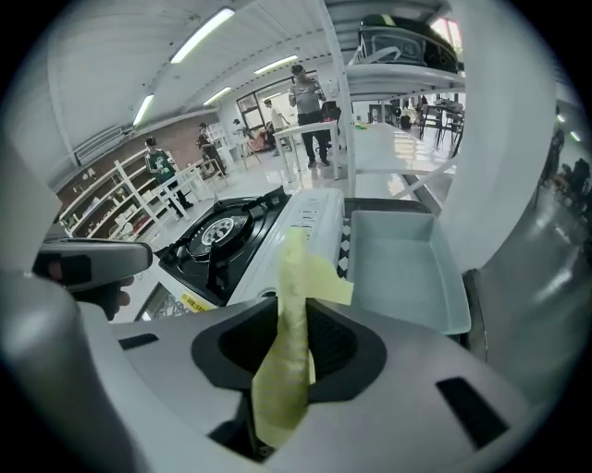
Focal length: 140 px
Operator: Determine the additional camera distance of the spot at pixel (231, 170) over the folded strip near (289, 314).
Options: 774.3 cm | 372.5 cm
Robot: 372.5 cm
Operator: Give me the range from the camera to the spot at pixel (299, 295).
Options: 10.3 cm | 19.9 cm
Robot: 10.3 cm
Operator: Say the depth of the spot at pixel (314, 174).
Options: 216.8 cm | 119.9 cm
Robot: 216.8 cm
Operator: closer one? the spot at pixel (318, 103) / the spot at pixel (208, 236)
Options: the spot at pixel (208, 236) | the spot at pixel (318, 103)
Robot: the spot at pixel (208, 236)
Operator: Does the spot at pixel (375, 116) appear deeper in the image than the spot at pixel (261, 302)?
Options: Yes | No
Robot: Yes
